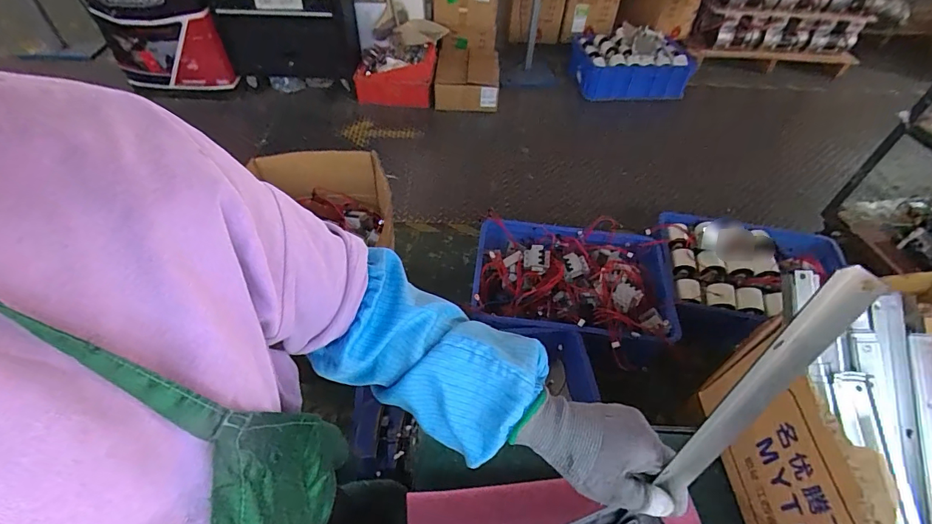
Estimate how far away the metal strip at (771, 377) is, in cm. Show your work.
Endpoints: (655, 484), (871, 273)
Actual span: about 18.9 cm
Span in the image = sqrt((871 - 655)^2 + (484 - 273)^2) = 302 px
Focal length: about 440 px
Distance = focal length * actual span / span in the image = 440 * 18.9 / 302 = 27.5 cm
